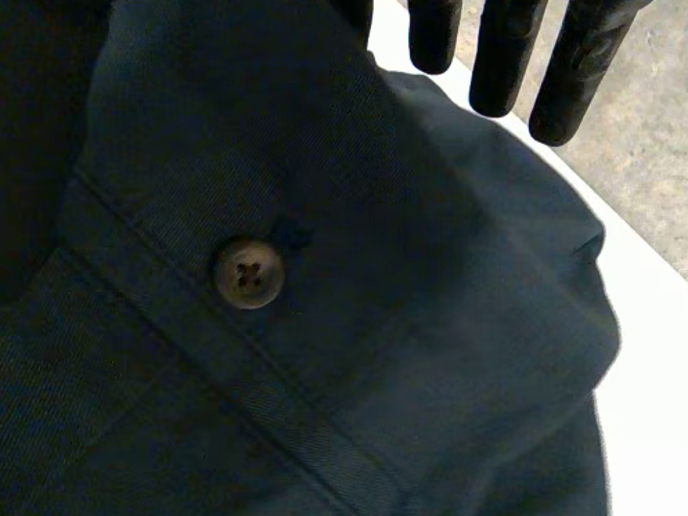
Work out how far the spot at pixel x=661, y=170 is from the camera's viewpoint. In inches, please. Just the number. 23.6
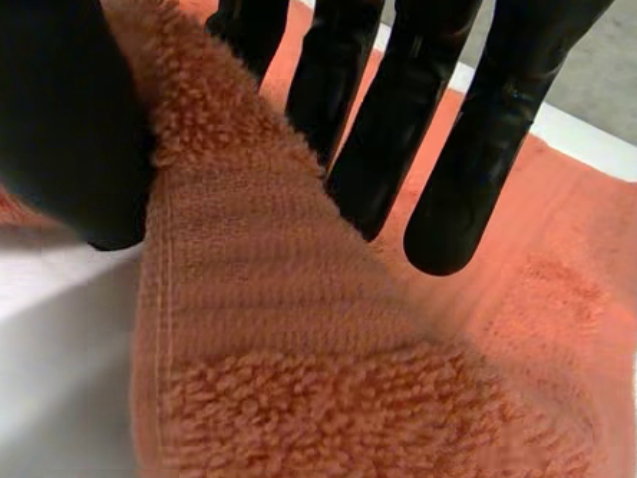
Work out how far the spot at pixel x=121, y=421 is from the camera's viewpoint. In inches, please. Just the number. 4.1
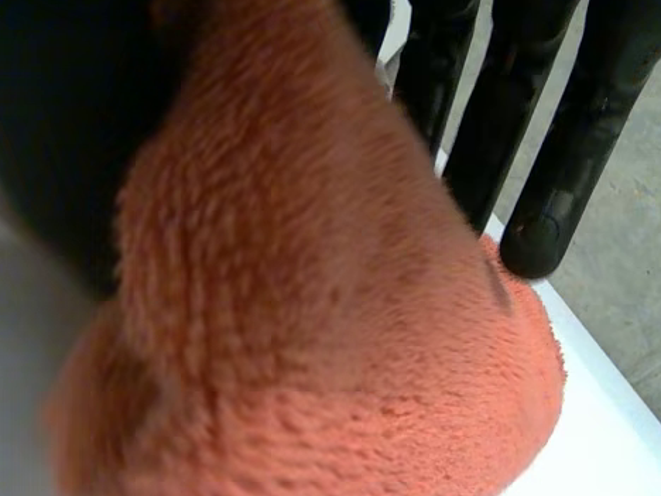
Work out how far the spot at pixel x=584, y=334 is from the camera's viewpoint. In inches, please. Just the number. 22.4
